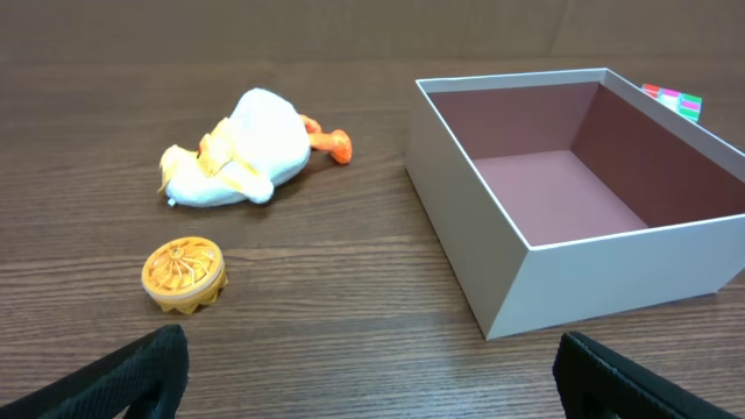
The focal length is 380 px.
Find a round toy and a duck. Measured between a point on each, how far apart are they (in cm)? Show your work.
Round toy: at (184, 278), depth: about 24.4 cm
Duck: at (252, 155), depth: about 30.3 cm
Difference in the image plane: about 9.2 cm
Depth difference = 30.3 - 24.4 = 5.9 cm
Distance = sqrt(difference in the image plane^2 + depth difference^2) = sqrt(9.2^2 + 5.9^2) = 10.9 cm
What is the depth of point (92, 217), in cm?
31.5
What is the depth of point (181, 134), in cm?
41.2
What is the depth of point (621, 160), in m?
0.343
